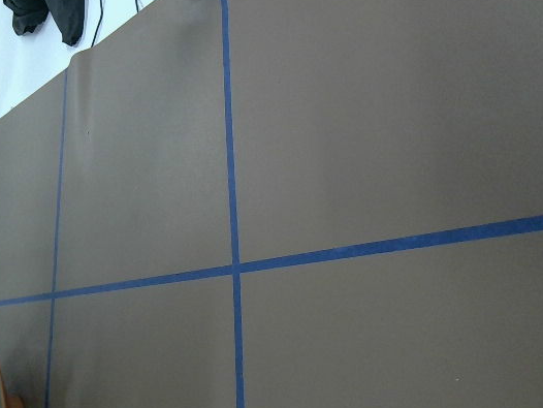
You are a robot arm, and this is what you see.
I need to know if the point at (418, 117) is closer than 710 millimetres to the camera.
yes
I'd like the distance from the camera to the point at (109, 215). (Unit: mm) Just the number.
668
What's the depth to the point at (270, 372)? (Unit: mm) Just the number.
447
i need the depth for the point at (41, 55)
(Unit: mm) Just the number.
1167
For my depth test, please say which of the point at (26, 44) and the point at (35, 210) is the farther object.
point at (26, 44)
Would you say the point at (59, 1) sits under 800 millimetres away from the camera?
no
